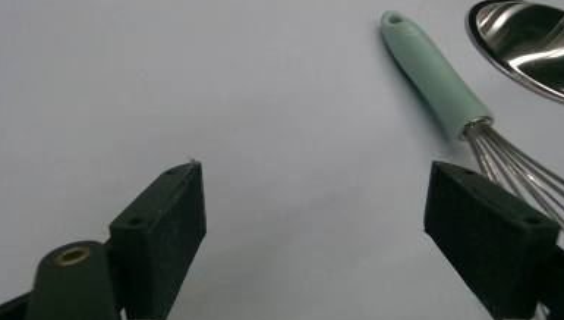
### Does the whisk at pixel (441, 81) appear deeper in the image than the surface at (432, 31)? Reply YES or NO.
NO.

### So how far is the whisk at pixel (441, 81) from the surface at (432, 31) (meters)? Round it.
That's roughly 0.10 meters.

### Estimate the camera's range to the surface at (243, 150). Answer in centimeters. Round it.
It's roughly 17 centimeters from the lens.

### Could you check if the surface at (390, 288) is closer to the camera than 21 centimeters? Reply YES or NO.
YES.

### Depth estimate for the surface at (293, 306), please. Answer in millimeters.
Its depth is about 128 millimeters.

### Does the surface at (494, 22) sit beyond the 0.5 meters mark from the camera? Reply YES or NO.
NO.

